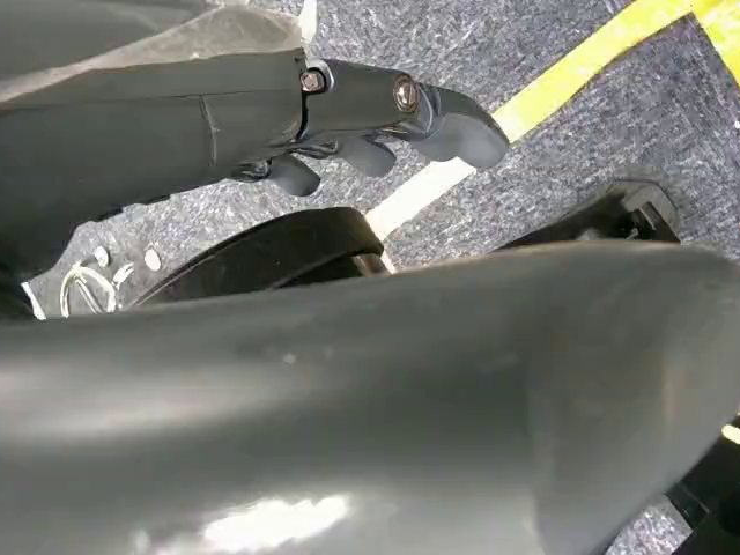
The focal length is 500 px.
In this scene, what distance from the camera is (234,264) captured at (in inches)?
5.62

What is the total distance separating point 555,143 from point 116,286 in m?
1.15

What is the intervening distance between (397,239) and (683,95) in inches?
15.74

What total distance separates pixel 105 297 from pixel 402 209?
97.8 cm

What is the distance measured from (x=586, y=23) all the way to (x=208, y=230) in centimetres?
78.7

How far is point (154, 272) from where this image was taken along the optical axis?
1.19 meters

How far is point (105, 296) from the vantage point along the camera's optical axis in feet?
4.37

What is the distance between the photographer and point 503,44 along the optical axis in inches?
24.02

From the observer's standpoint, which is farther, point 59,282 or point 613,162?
point 59,282

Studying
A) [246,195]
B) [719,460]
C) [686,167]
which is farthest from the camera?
[246,195]

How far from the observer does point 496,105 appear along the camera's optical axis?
63.4 cm

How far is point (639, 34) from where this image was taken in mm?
532

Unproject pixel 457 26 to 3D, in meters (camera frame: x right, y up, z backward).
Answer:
(0.111, 0.322, -0.634)

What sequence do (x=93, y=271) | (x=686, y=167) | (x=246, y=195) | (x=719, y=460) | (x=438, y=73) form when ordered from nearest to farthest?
(x=719, y=460) < (x=686, y=167) < (x=438, y=73) < (x=246, y=195) < (x=93, y=271)

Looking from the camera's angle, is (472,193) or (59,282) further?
(59,282)

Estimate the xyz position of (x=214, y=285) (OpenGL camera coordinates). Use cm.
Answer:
(-4.4, -0.2, -14.0)

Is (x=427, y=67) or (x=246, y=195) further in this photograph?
(x=246, y=195)

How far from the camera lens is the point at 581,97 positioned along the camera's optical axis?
0.58m

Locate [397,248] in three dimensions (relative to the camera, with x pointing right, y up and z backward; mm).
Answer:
(41, 45, -766)

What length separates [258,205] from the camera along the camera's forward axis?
0.95 metres

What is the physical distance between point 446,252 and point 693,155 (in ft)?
1.04

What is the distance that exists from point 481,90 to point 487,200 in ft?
0.46

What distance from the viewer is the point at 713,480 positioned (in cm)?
28.1
